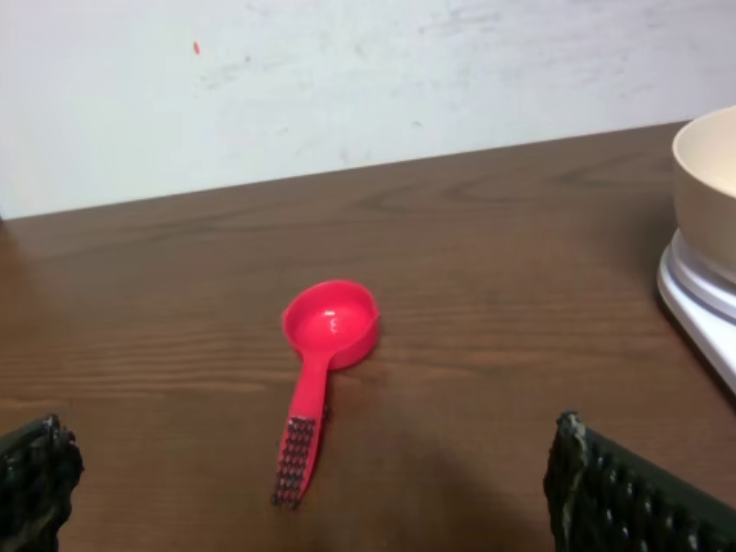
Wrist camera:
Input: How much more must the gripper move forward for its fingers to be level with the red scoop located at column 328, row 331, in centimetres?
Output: ~22.9 centimetres.
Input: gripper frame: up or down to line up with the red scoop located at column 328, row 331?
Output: Down.
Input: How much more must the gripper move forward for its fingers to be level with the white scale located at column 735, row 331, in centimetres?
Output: ~15.8 centimetres.
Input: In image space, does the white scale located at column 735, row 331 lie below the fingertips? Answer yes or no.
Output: No.
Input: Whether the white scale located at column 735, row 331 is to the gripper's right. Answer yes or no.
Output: Yes.
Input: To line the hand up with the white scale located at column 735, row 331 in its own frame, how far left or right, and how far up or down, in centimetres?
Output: Right by 22.8 centimetres and down by 7.3 centimetres.
